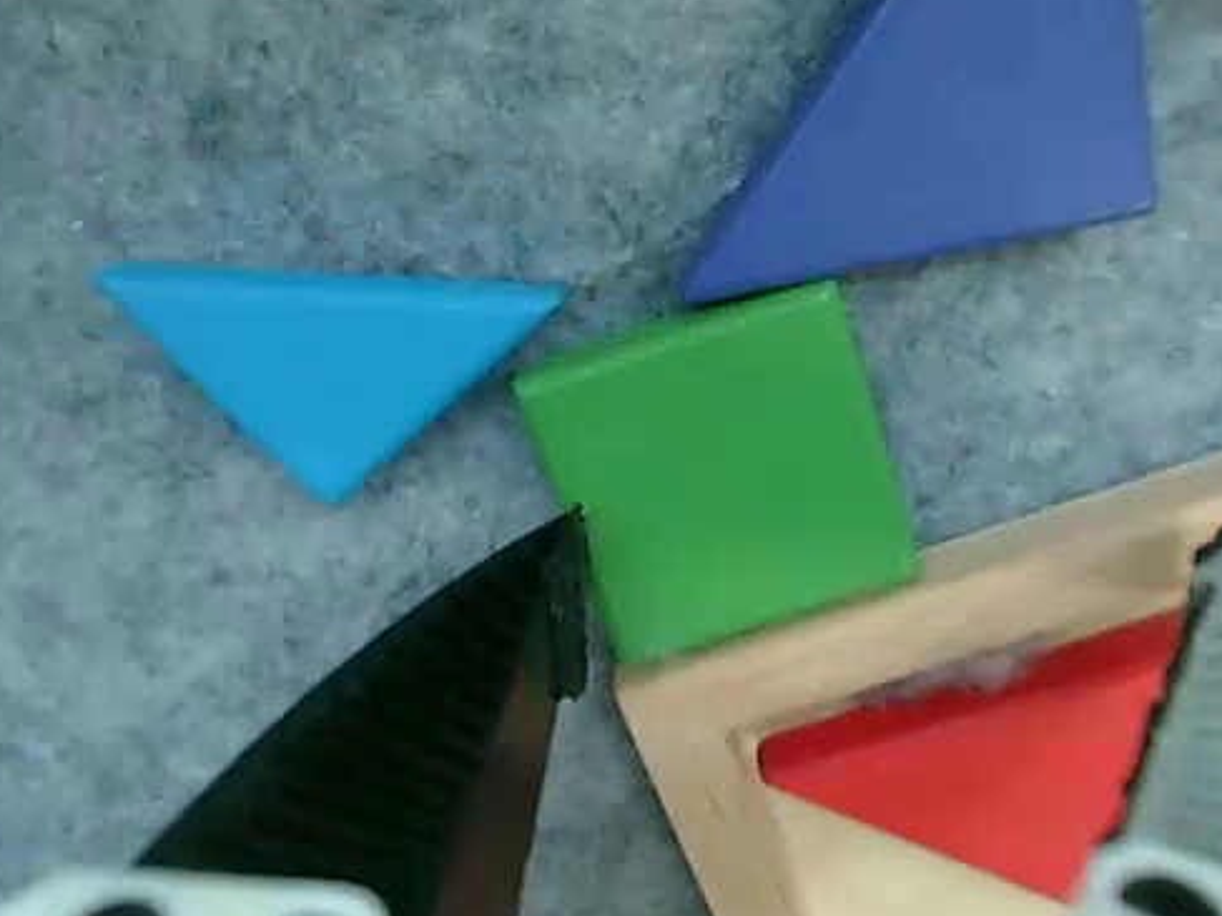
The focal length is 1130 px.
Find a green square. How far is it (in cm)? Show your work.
Location: (708, 470)
Edges: (671, 319), (770, 625)
Size in pixels = sqrt((770 - 671)^2 + (625 - 319)^2) = 322 px
Actual size ≈ 3.6 cm
Depth = focal length * actual size / size in pixels = 1130 * 3.6 / 322 = 12.6 cm
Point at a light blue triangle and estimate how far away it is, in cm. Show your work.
Location: (334, 360)
Edges: (320, 497), (332, 272)
Size in pixels = sqrt((332 - 320)^2 + (497 - 272)^2) = 225 px
Actual size ≈ 2.4 cm
Depth = focal length * actual size / size in pixels = 1130 * 2.4 / 225 = 12.1 cm
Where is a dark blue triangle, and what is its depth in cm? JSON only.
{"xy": [972, 81], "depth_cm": 11.0}
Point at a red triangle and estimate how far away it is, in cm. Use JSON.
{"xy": [997, 771], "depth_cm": 13.1}
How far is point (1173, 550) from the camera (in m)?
0.123
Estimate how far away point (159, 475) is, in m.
0.133
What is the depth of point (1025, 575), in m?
0.124
